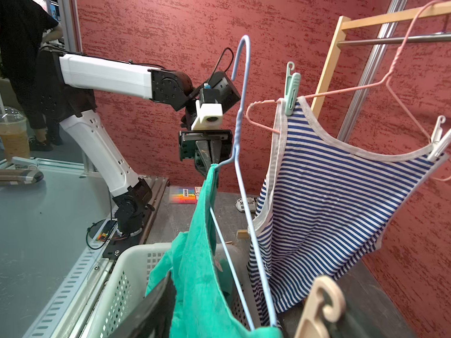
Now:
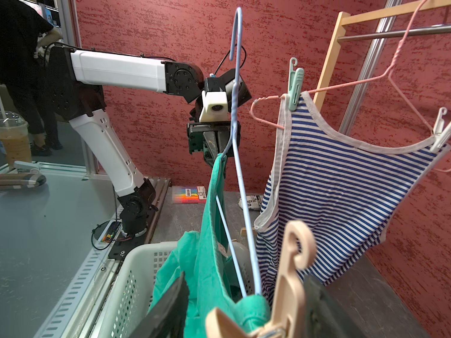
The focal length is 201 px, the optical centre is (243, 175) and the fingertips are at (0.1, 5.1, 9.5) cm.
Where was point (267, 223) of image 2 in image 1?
[261, 228]
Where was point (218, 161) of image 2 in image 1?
[212, 172]
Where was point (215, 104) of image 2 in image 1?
[210, 116]
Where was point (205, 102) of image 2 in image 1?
[200, 113]
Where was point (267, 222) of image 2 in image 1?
[261, 227]
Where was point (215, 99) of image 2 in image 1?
[211, 111]
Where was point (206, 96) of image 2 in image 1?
[201, 107]
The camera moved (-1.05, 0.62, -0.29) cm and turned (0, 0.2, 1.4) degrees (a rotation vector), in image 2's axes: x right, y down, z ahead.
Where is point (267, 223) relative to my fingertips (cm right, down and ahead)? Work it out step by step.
Same point in image 1: (261, 228)
Lens distortion: small
Without the rotation = (261, 228) rotated by (0, -0.2, -1.4) degrees = (262, 228)
Disparity in x = 262 - 267 = -5 px, too small to triangulate
Depth by eye ≈ 35.9 cm
Right of the camera ≈ 4.3 cm
Down from the camera ≈ 8.0 cm
Offset = (right, down, depth) - fingertips = (4.3, 8.0, 35.9) - (0.1, 5.1, 9.5) = (4.2, 2.9, 26.4) cm
Is that point where the fingertips would close? no
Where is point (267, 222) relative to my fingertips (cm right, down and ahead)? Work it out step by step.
Same point in image 1: (261, 227)
Lens distortion: small
Without the rotation = (261, 227) rotated by (0, -0.2, -1.4) degrees = (262, 227)
Disparity in x = 262 - 267 = -5 px, too small to triangulate
Depth by eye ≈ 35.9 cm
Right of the camera ≈ 4.4 cm
Down from the camera ≈ 7.9 cm
Offset = (right, down, depth) - fingertips = (4.4, 7.9, 35.9) - (0.1, 5.1, 9.5) = (4.3, 2.8, 26.4) cm
Is that point where the fingertips would close? no
